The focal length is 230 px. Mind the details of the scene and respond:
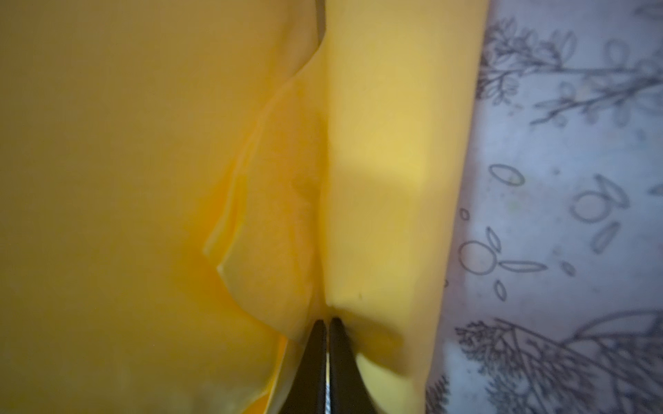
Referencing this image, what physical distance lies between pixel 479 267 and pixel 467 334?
0.02 metres

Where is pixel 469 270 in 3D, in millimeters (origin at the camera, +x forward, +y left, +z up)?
(67, -41, -19)

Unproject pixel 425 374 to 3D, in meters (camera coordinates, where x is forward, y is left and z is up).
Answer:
(0.078, -0.033, -0.054)

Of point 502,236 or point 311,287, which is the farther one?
point 311,287

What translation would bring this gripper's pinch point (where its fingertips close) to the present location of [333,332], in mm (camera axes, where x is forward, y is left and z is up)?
(-10, -3, 6)

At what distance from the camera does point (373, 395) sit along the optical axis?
0.09 meters

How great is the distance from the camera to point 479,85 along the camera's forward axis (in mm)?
62

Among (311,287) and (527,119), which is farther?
(311,287)

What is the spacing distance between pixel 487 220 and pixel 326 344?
0.223 feet

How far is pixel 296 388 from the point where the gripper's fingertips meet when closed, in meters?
0.03

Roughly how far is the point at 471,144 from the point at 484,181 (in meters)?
0.01

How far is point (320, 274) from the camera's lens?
0.297ft

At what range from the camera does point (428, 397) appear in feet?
0.26

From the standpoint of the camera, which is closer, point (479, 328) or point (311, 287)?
point (479, 328)

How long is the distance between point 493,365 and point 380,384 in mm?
36

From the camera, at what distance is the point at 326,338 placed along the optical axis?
9.0 cm

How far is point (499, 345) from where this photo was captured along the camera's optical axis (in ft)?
0.21

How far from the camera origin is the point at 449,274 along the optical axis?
0.233 feet

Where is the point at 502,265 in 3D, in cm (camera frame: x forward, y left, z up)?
(6.2, -4.7, -1.6)

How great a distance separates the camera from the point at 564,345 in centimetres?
5.6

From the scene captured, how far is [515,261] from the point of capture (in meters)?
0.06

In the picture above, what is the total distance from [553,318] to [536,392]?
2.0 centimetres
